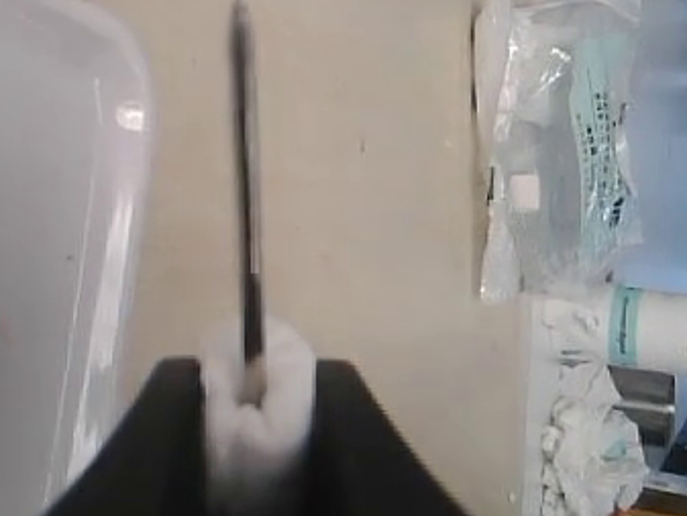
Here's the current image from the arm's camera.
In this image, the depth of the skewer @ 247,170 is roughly 0.392 m.
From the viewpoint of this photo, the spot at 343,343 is 0.492 m away.
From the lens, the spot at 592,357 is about 0.881 m away.
